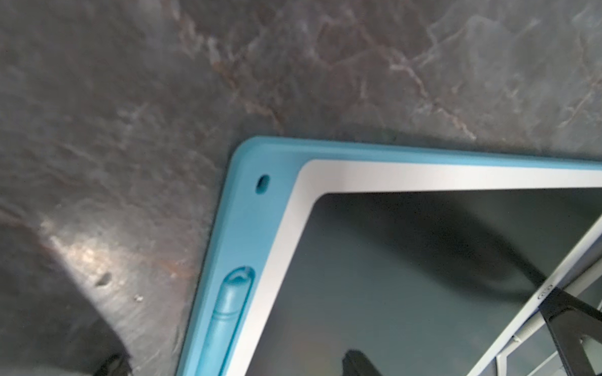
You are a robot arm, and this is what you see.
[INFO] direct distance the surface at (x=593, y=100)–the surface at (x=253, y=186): 15 cm
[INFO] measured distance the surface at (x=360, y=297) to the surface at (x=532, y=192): 9 cm
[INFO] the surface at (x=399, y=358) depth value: 19 cm
